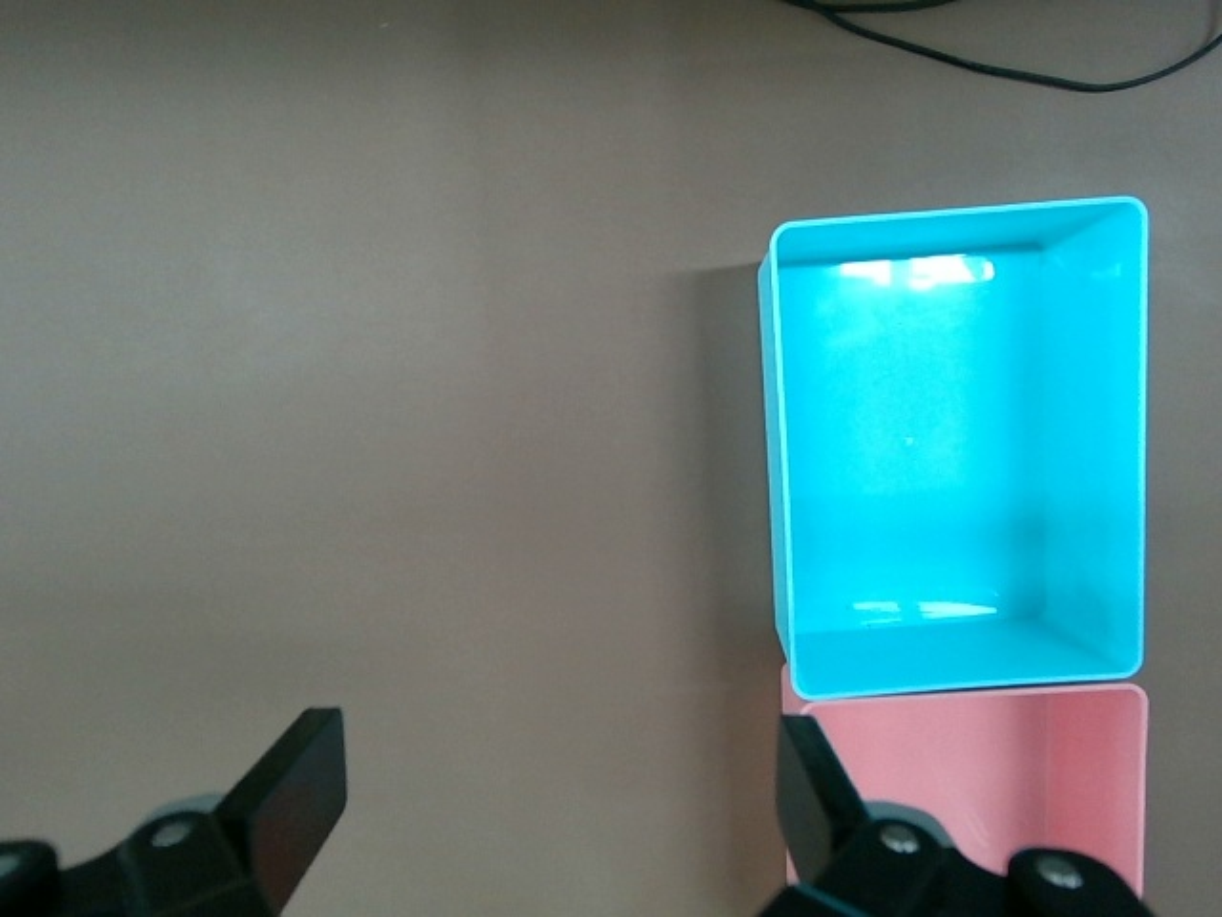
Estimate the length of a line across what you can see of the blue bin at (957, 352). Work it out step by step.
Actual span ≈ 32.2 cm
Edge pixels: (951, 211), (974, 686)
Span in the image = √((974 - 951)² + (686 - 211)²) = 476 px
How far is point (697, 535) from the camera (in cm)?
59.7
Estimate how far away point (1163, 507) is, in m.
0.589
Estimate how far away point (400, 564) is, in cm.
60.3
